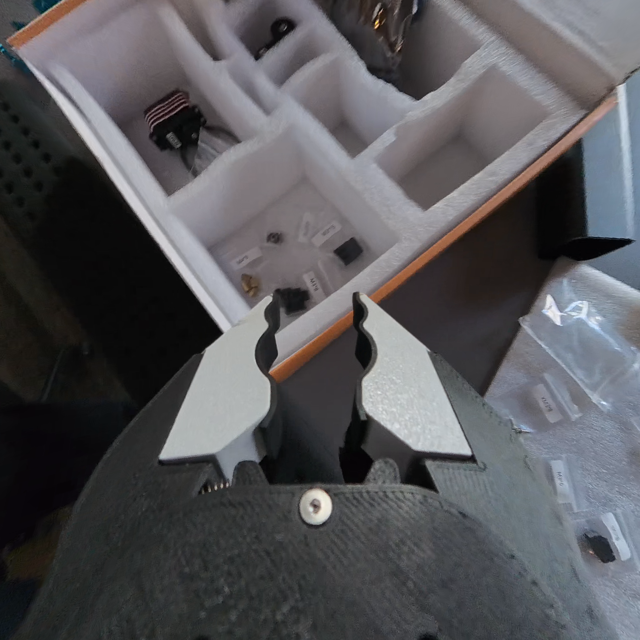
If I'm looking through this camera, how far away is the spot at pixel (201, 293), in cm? 17.7 cm
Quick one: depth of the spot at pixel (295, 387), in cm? 23.9 cm
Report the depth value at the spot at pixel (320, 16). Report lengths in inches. 8.1 in
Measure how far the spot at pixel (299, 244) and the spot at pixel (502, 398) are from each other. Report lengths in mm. 218 mm
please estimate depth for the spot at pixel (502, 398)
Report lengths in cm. 22.2 cm
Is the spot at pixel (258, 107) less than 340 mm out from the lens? Yes
